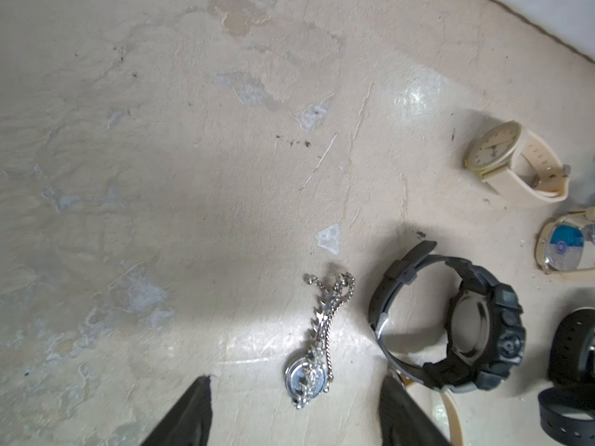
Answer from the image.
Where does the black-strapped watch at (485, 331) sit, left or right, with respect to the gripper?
Right, I think.
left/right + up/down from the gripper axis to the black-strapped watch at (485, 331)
Move the gripper 102 millimetres right and 22 millimetres down.
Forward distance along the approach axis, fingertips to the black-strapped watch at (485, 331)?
46 millimetres.
